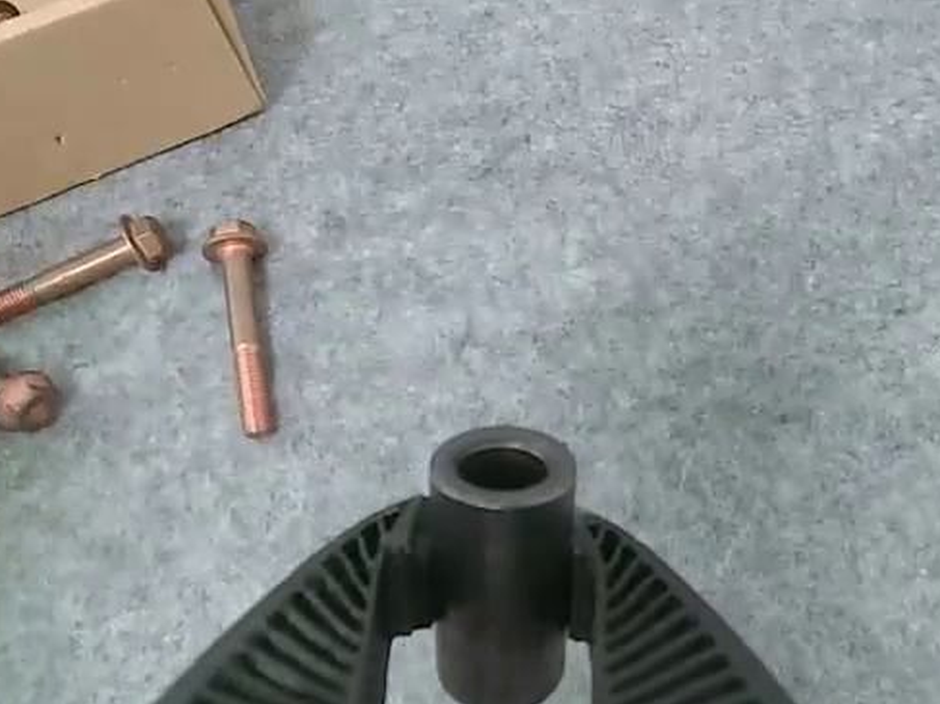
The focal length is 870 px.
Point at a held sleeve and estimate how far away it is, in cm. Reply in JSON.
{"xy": [502, 647], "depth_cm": 12.5}
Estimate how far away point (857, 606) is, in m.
0.253
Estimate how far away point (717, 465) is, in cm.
27.0
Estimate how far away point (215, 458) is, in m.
0.277
